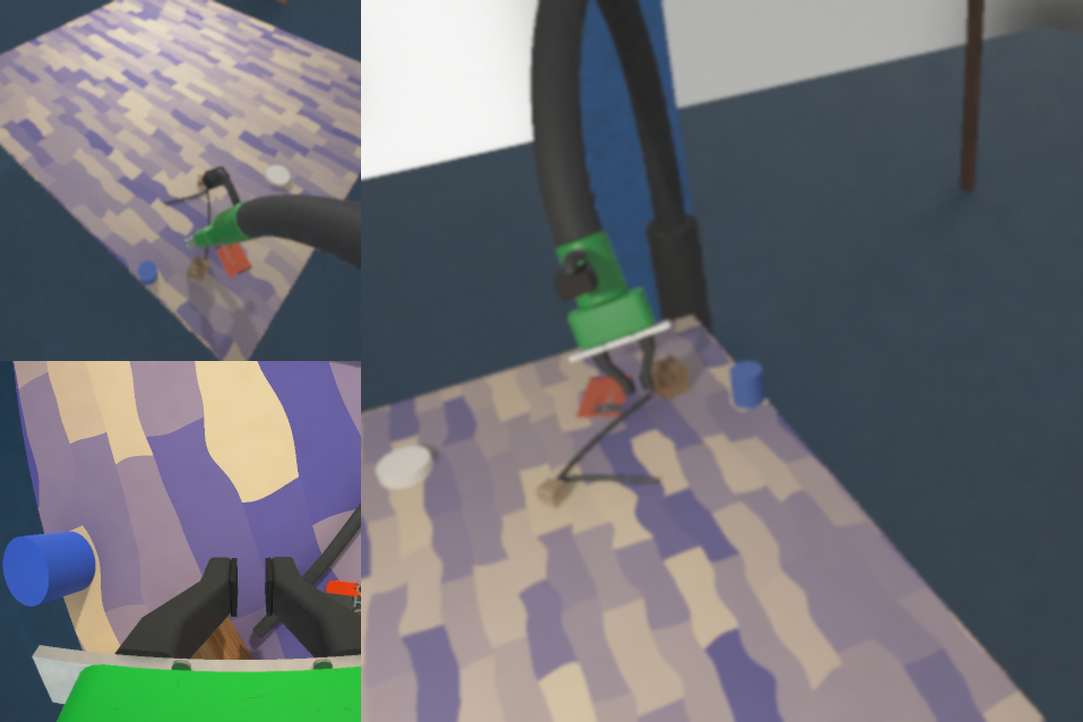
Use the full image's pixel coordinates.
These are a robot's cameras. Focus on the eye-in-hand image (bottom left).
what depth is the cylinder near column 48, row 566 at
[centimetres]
18.6 cm
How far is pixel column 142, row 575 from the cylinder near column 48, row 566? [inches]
2.1 in
